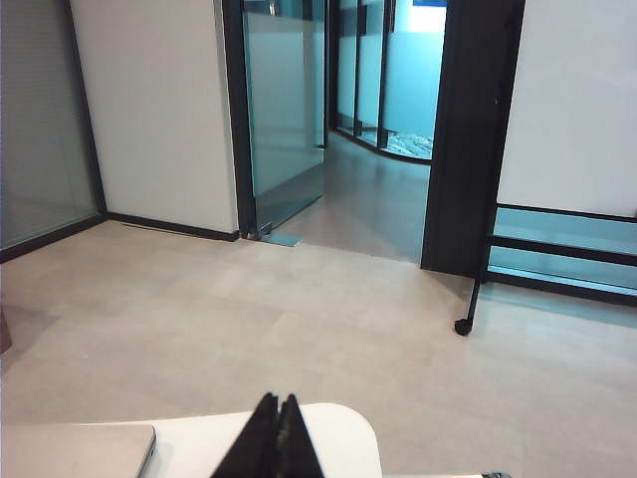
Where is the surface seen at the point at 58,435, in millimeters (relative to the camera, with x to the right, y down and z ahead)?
(-230, 171, 392)

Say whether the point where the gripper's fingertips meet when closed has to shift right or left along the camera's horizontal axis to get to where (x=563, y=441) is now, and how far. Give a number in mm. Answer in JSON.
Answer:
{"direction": "right", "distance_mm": 683}

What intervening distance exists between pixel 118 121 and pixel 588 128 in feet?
7.818

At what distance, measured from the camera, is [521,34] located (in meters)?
1.544

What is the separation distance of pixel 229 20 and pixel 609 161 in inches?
69.42

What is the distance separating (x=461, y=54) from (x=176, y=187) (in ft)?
5.556

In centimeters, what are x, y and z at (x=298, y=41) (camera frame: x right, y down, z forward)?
(-16.1, -120.2, 278.5)

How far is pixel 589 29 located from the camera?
1464mm

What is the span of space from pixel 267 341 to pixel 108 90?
1.809 m

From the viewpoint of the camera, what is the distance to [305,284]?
2.138 metres

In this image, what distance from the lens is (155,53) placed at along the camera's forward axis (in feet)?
7.786

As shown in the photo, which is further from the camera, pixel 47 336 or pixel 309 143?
pixel 309 143

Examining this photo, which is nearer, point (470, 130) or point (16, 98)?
point (470, 130)

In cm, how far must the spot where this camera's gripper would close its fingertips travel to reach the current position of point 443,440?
134.2

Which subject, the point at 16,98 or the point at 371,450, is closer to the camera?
the point at 371,450

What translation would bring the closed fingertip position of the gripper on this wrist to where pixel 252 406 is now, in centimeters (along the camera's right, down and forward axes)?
(-21.2, 48.2, 129.6)

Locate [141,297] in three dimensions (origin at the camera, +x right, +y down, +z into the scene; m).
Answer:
(-0.810, 0.265, 2.018)

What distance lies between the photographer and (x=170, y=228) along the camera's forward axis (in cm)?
277.7

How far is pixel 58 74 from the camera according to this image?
251.0 centimetres

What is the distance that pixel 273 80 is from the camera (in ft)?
8.365

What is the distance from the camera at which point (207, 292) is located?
2059mm

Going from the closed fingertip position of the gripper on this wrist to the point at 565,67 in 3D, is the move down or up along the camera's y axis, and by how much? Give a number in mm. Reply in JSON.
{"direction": "up", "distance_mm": 609}

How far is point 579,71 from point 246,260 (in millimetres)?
1676

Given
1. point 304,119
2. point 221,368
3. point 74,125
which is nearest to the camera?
point 221,368

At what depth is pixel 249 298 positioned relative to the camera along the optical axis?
2.013 metres

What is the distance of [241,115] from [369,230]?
40.49 inches

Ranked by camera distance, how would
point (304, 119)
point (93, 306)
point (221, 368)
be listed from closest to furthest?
point (221, 368)
point (93, 306)
point (304, 119)
